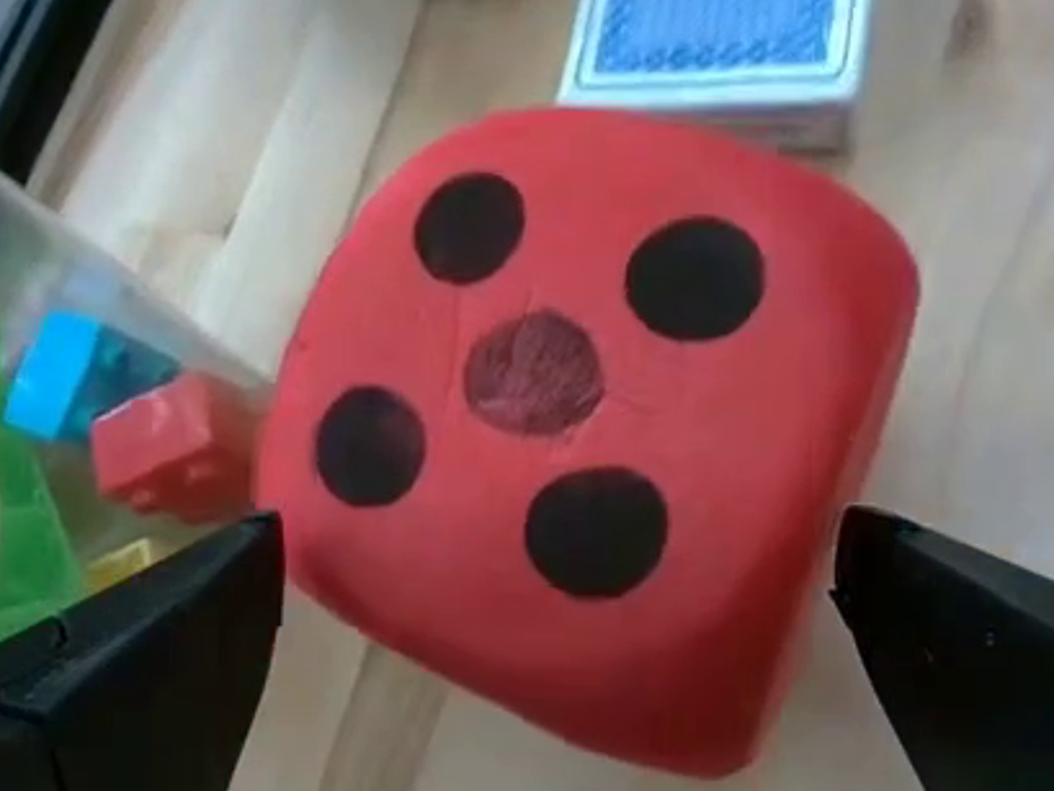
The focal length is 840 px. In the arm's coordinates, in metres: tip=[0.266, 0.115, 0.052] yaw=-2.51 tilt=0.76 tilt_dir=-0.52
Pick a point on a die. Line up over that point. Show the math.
Die: at (557, 416)
Where the gripper would land: (566, 543)
Offset right in the picture ≈ 0.002 m
Offset up in the picture ≈ 0.013 m
Picture right, in the arm's axes = (cos(yaw), sin(yaw)) = (cos(-2.51), sin(-2.51)) = (-0.807, -0.590)
Picture up, in the arm's axes = (-sin(yaw), cos(yaw)) = (0.590, -0.807)
Move = offset right × picture right + offset up × picture up = 0.002 × (-0.807, -0.590) + 0.013 × (0.590, -0.807) = (0.006, -0.012) m
Goal = tip + move = (0.266, 0.115) + (0.006, -0.012) = (0.272, 0.103) m
Length of the move = √(0.006² + (-0.012)²) = 0.013 m
Already lined up (within 0.02 m)? 0.013 < 0.02, so yes
